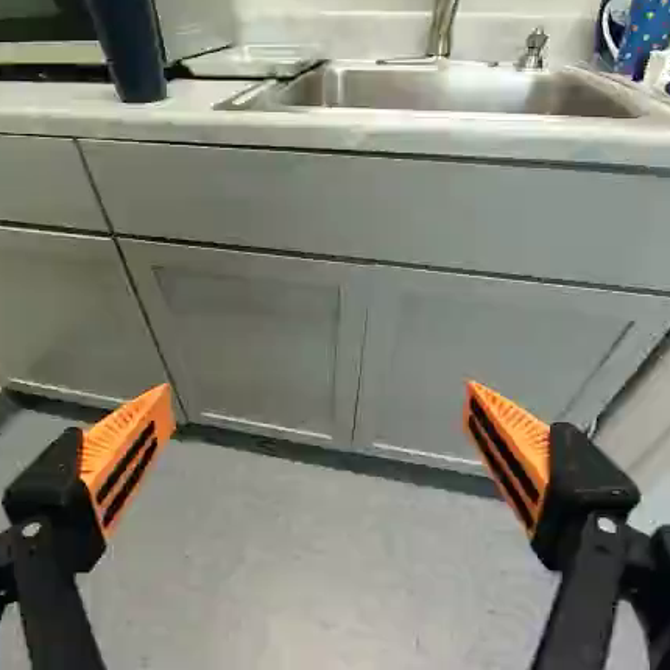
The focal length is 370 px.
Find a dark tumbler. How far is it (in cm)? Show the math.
Pixel: (122, 24)
Endpoints: (97, 33), (154, 17)
Span in pixels = sqrt((154 - 97)^2 + (33 - 17)^2) = 59 px
Physical span ≈ 7.9 cm
Depth = focal length * physical span / span in pixels = 370 * 7.9 / 59 = 49.5 cm
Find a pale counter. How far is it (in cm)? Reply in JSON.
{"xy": [22, 108], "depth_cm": 54.4}
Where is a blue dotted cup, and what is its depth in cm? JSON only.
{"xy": [653, 30], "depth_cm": 64.8}
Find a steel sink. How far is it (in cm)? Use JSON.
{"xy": [457, 89], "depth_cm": 79.8}
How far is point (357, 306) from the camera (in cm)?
63.6
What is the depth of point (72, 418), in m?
1.095
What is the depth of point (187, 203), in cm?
57.2
